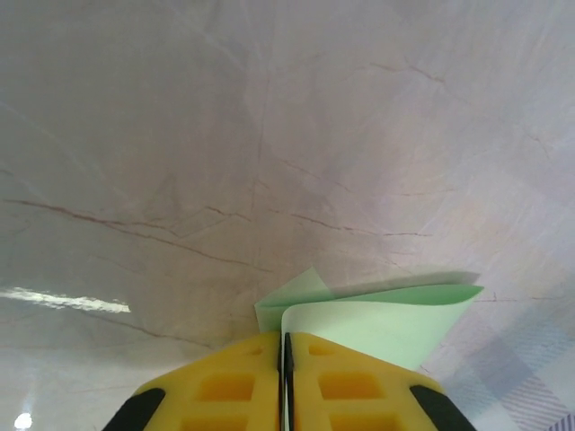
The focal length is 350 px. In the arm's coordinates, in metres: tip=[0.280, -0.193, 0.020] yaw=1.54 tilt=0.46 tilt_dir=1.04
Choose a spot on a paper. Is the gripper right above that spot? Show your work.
Paper: pixel (398, 325)
Where the gripper would land: (278, 335)
Error right in the picture: about 0.040 m
Error up in the picture: about -0.013 m, after correcting for the viewing angle (in raw pixels, the point is above the landing spot)
Picture right, in the arm's axes = (cos(yaw), sin(yaw)) = (cos(1.54), sin(1.54)) = (0.031, 1.000)
Picture up, in the arm's axes = (-sin(yaw), cos(yaw)) = (-1.000, 0.031)
Move = error right * picture right + error up * picture up = 0.040 * (0.031, 1.000) + (-0.013) * (-1.000, 0.031) = (0.014, 0.040) m
Target = tip + move = (0.280, -0.193) + (0.014, 0.040) = (0.294, -0.153) m
Length of the move = sqrt(0.014^2 + 0.040^2) = 0.042 m
Lined up (within 0.02 m)? 0.042 >= 0.02, so no
